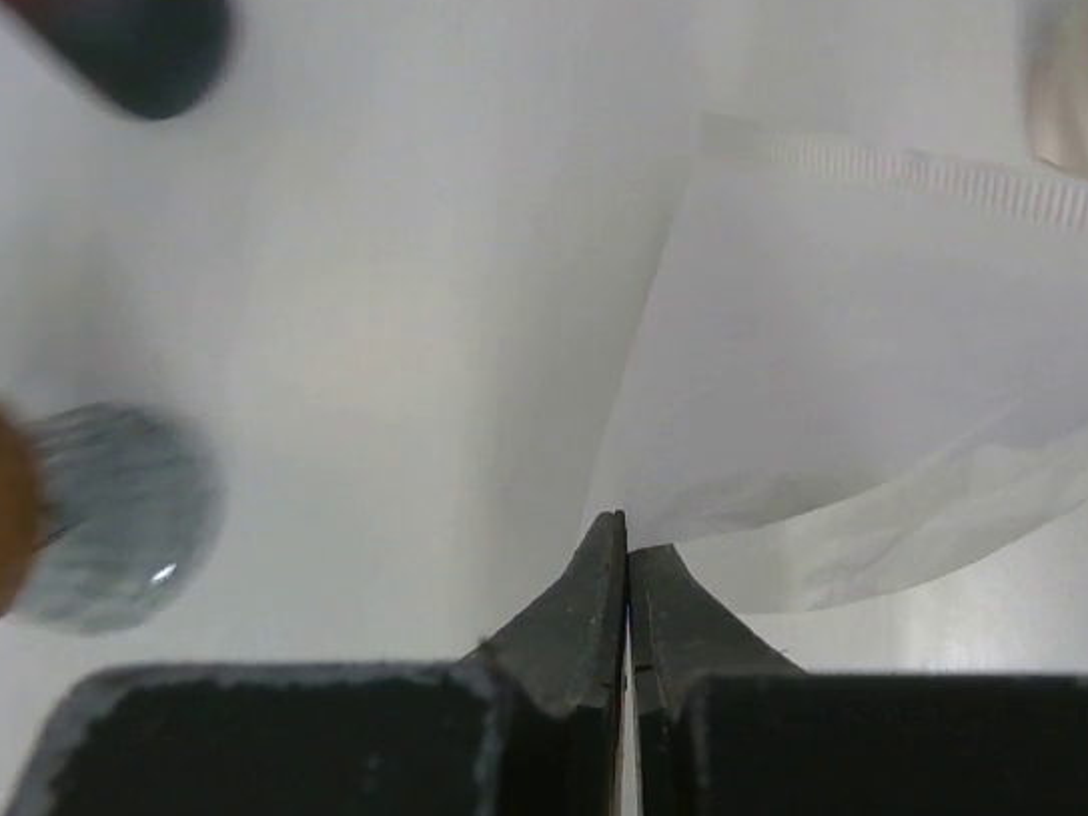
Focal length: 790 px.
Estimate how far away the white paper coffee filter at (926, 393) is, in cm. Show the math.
Real span ≈ 17.4 cm
Endpoints: (893, 589), (967, 163)
Apparent span = √((967 - 893)² + (589 - 163)²) = 432 px
Distance = focal length · real span / apparent span = 790 · 17.4 / 432 = 31.8 cm
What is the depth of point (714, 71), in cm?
34.8
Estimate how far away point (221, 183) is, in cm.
39.4
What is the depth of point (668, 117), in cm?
35.0
